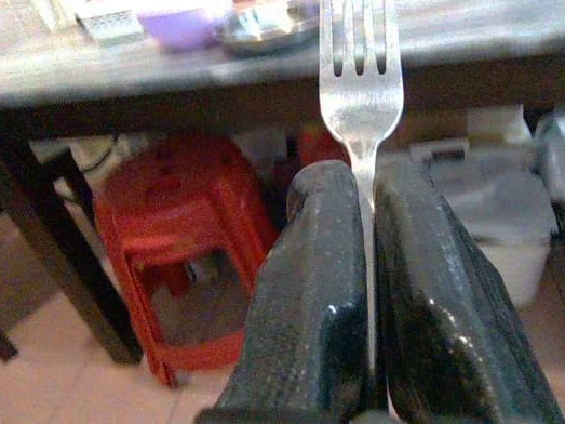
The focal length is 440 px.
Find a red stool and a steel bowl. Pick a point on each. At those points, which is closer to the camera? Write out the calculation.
Red stool: at (190, 170), depth ≈ 83.4 cm
Steel bowl: at (267, 18), depth ≈ 60.1 cm
Compare the depths: 60.1 < 83.4
Closer: steel bowl
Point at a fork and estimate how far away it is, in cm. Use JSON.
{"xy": [361, 105], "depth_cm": 11.8}
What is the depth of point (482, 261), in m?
0.07
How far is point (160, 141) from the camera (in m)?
0.95
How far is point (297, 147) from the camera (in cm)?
119.1
